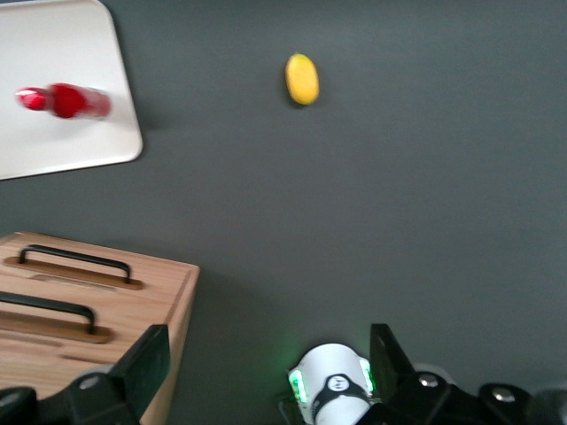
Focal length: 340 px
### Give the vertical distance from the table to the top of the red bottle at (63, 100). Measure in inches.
6.8

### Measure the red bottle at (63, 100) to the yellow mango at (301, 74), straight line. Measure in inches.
14.0

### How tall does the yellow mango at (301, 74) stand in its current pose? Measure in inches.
1.7

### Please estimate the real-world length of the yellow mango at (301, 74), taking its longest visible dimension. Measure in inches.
3.2

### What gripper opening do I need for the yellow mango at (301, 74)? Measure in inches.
2.1

